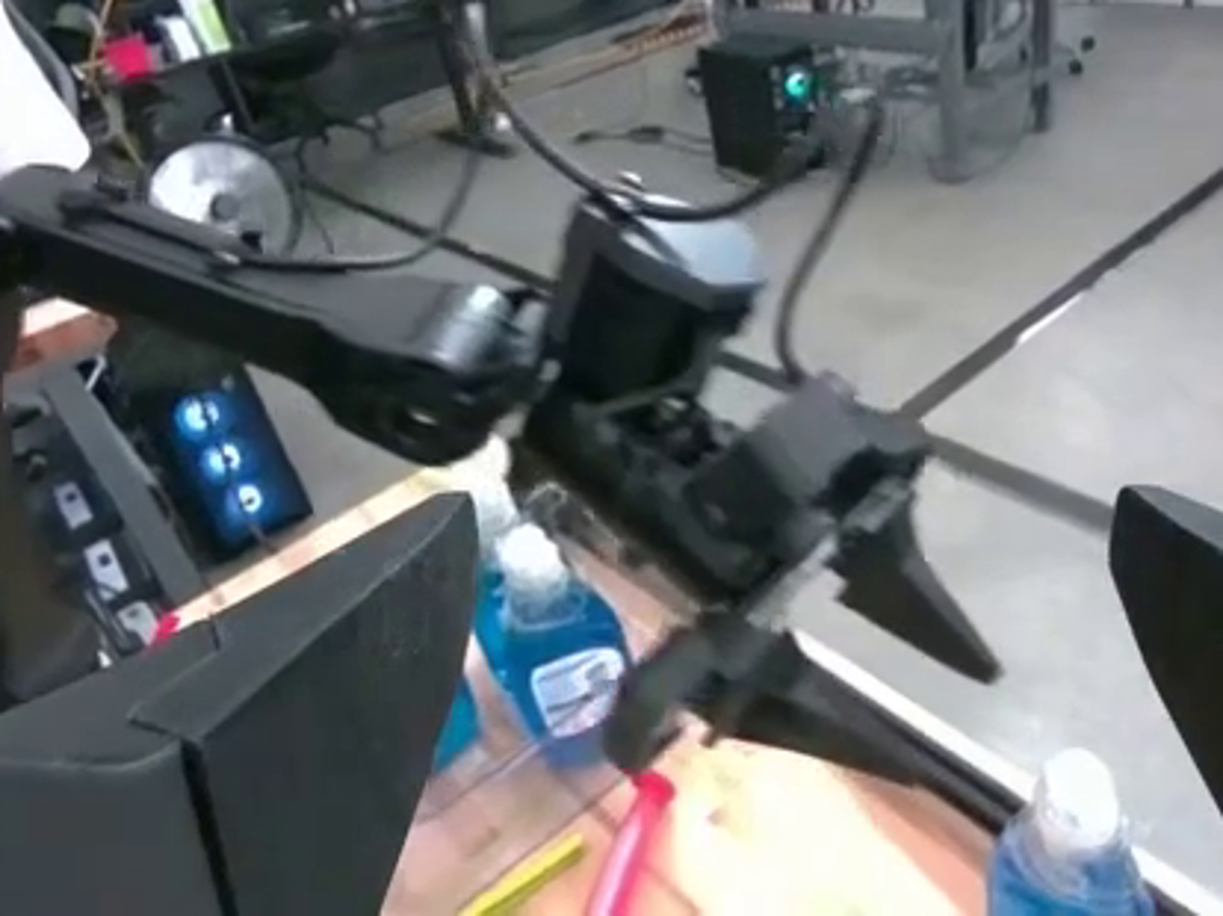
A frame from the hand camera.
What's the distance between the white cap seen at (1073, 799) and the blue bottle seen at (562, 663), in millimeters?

306 mm

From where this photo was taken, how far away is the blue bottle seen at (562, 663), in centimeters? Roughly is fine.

56 cm

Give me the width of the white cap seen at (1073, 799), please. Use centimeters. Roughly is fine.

3 cm

